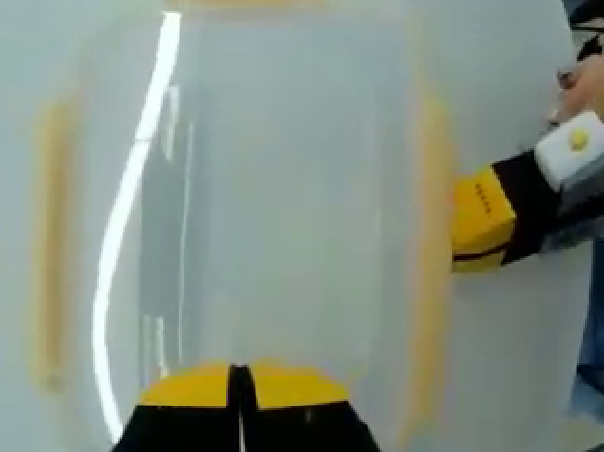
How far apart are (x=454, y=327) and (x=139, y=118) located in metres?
0.21

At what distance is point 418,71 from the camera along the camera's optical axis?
0.20 meters

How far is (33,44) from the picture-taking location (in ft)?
0.67

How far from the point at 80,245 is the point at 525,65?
0.29 metres

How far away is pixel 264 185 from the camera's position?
0.668ft

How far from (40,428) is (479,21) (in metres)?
0.38

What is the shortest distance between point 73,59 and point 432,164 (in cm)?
22.3

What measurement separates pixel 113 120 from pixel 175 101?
0.04m

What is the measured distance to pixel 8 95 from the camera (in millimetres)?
205

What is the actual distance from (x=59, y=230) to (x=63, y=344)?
7.0 centimetres

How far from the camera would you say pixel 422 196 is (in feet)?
0.67

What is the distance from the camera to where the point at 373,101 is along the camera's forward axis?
204 mm

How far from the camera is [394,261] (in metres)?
0.20

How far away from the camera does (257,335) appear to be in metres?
0.20

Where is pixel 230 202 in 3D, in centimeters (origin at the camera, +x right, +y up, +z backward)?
(-3.7, 1.2, -20.4)

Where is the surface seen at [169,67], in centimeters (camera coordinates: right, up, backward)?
(-7.3, 8.9, -20.4)

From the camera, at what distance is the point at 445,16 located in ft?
0.67

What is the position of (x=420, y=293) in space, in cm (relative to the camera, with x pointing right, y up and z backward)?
(6.3, -3.6, -20.3)
